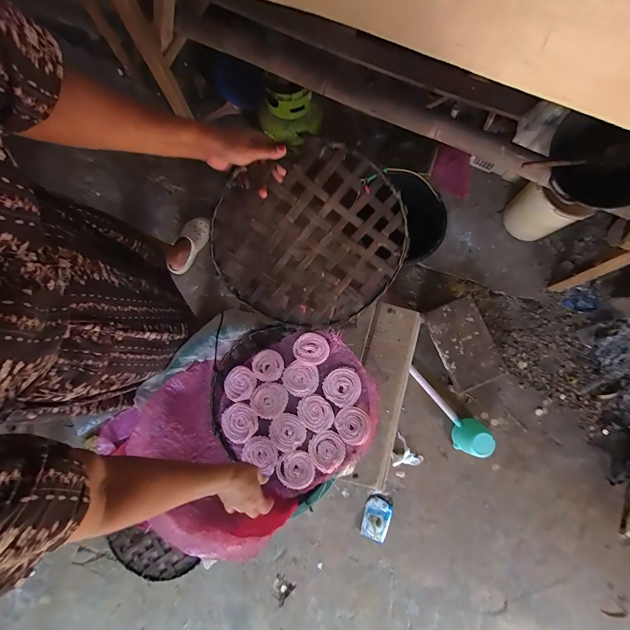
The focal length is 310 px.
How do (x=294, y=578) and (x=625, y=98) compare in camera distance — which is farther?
(x=294, y=578)

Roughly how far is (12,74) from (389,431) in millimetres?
945

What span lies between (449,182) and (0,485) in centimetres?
158.7

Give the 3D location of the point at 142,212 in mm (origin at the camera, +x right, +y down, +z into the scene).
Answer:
(-748, -444, 1343)

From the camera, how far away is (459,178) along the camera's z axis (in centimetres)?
139.4

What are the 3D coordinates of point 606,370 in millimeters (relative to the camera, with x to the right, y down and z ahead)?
(1176, 224, 1251)

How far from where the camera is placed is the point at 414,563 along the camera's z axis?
1.105 m

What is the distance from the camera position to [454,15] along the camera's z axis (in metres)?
0.603

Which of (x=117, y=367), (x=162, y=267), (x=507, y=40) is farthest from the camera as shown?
(x=162, y=267)

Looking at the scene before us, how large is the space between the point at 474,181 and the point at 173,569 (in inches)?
77.77

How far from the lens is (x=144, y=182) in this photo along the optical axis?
1.359m

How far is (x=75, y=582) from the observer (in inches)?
43.53

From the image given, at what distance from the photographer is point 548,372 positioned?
1239 mm

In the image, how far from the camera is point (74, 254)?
430mm

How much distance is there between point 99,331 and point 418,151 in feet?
4.260

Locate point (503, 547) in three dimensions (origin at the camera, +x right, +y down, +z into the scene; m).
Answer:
(0.683, 0.844, 1.122)

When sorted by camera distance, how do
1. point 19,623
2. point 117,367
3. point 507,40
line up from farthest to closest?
point 19,623 → point 507,40 → point 117,367

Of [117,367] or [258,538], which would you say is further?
[258,538]

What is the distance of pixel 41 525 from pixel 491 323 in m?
1.410

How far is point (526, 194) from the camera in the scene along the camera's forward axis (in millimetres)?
1139

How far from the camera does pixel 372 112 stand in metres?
1.036

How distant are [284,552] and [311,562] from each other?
0.103 meters

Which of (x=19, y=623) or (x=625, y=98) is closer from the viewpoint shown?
(x=625, y=98)
